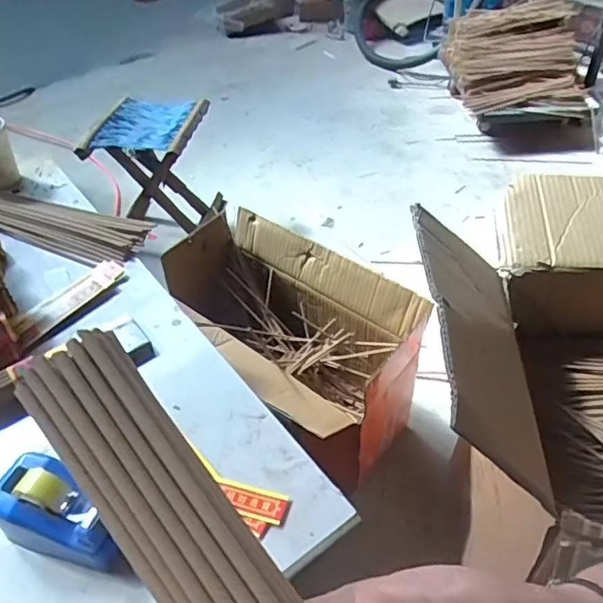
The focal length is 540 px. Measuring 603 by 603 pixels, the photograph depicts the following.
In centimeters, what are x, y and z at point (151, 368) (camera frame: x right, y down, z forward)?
(-15.1, 6.7, 54.6)

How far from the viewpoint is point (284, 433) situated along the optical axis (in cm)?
48.7

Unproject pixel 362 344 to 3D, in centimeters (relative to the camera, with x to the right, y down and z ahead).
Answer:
(10.0, 6.9, 88.3)

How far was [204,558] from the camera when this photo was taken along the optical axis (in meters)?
0.160

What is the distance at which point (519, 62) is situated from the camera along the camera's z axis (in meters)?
1.657

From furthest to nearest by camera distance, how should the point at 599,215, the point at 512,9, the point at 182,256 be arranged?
the point at 512,9 → the point at 182,256 → the point at 599,215

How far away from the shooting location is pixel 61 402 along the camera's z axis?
17.8 cm

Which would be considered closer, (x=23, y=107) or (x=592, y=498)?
(x=592, y=498)

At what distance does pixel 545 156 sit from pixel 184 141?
1034mm

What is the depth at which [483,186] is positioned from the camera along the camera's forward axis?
1519 millimetres

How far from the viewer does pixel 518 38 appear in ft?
5.650

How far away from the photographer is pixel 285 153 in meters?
1.654

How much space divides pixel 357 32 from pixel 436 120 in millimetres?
850

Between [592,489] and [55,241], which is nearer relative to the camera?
[592,489]

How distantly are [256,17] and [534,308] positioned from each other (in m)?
2.344

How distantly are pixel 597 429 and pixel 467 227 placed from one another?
0.858 m

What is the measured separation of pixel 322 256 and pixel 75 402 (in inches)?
28.55

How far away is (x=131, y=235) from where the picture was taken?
2.289 feet

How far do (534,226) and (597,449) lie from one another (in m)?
0.273

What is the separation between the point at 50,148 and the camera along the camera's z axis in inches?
69.46

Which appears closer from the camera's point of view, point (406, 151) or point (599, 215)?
point (599, 215)

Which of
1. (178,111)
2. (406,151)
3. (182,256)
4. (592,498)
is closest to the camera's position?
(592,498)

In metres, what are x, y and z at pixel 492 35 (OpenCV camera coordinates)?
(0.601, -0.839, 1.713)
